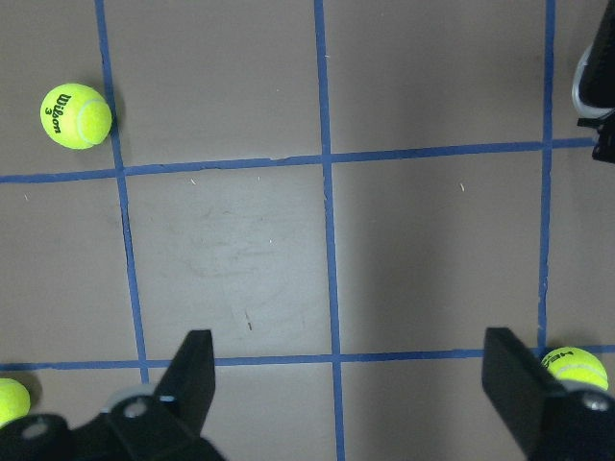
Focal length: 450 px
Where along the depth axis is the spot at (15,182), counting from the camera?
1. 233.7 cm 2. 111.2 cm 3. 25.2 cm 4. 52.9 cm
4
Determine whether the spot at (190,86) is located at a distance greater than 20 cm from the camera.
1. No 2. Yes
2
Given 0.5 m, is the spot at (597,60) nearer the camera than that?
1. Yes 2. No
1
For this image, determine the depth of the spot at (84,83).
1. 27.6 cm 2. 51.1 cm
2
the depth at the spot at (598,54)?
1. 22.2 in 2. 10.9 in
2
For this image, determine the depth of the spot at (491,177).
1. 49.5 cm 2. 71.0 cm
1
